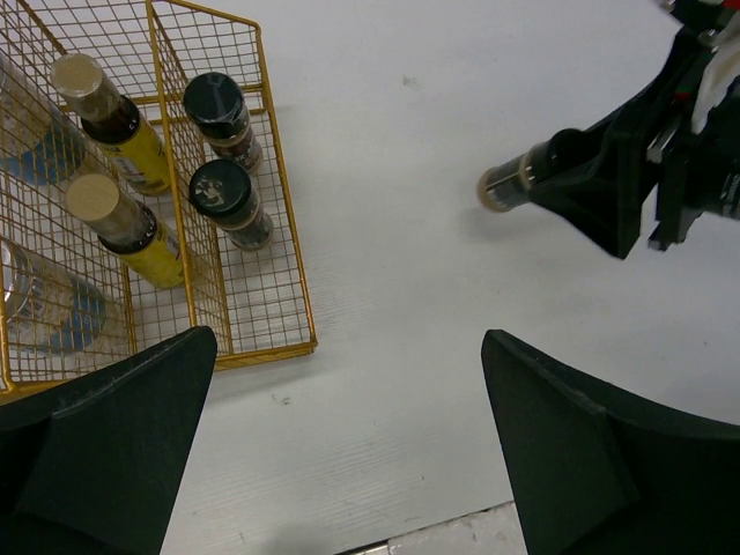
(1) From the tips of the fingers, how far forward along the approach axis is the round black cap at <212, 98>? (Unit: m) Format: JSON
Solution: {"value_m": 0.207}
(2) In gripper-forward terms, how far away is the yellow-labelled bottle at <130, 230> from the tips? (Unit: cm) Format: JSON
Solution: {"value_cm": 11.1}
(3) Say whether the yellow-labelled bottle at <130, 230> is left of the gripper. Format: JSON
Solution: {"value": true}
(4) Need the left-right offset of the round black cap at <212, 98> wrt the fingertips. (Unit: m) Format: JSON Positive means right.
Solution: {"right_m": -0.099}
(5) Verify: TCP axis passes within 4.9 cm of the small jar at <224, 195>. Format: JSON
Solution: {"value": false}
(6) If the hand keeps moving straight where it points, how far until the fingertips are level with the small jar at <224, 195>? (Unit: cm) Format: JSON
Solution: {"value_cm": 14.7}
